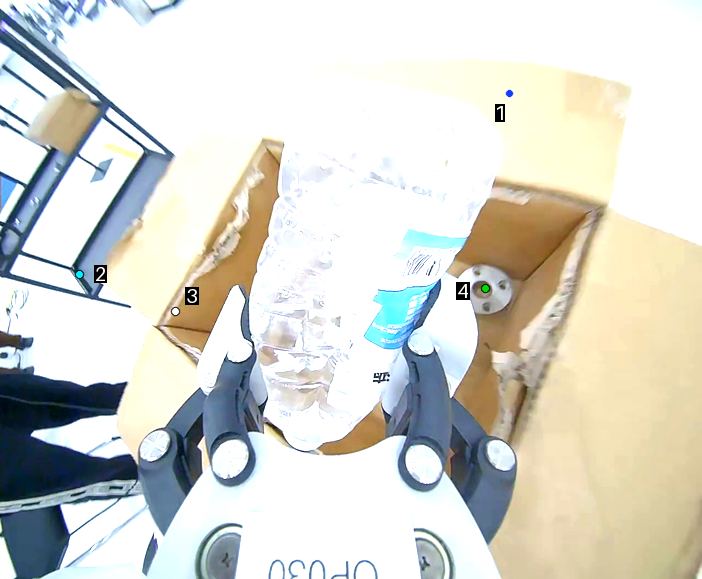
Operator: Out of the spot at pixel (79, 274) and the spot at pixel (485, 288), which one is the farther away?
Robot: the spot at pixel (79, 274)
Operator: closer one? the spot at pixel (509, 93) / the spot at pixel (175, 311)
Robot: the spot at pixel (509, 93)
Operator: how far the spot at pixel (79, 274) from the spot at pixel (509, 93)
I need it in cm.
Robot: 168.5 centimeters
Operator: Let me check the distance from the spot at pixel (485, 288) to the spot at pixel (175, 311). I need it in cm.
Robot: 34.5 centimeters
